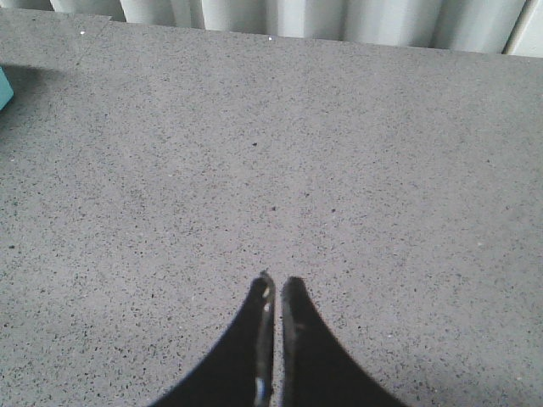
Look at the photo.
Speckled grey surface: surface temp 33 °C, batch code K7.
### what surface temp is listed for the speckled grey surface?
The listed surface temp is 33 °C.

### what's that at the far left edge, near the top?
It's a teal-blue object mostly cut off by the frame, so I can't tell exactly what it is.

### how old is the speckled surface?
Can't tell from the photo.

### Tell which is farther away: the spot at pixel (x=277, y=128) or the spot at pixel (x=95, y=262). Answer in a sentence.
I'd go with the spot at pixel (x=277, y=128).

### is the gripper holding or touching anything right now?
No, I don't see anything being held or touched by the gripper.

